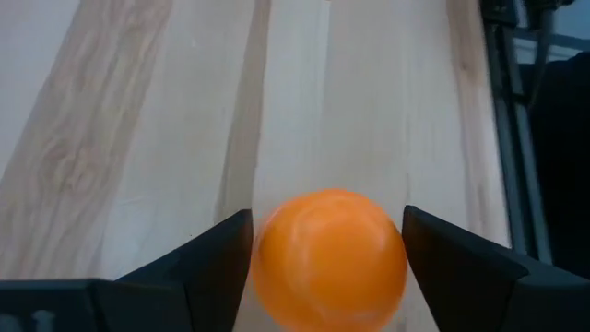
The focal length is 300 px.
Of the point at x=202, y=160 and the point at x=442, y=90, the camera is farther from the point at x=442, y=90.
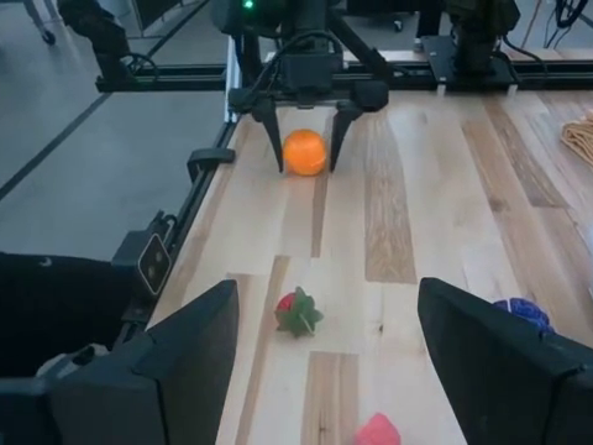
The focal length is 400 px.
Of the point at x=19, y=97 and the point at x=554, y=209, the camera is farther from the point at x=19, y=97.
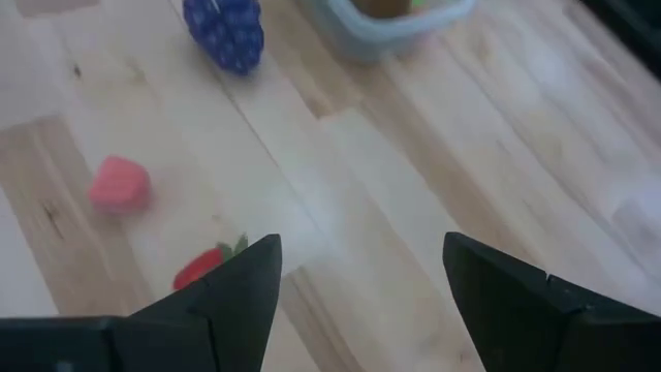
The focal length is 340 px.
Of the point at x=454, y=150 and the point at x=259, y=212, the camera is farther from the point at x=454, y=150.
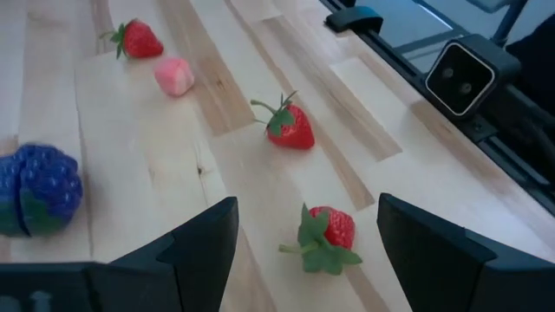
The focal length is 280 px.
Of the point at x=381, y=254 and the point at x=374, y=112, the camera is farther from the point at x=374, y=112.
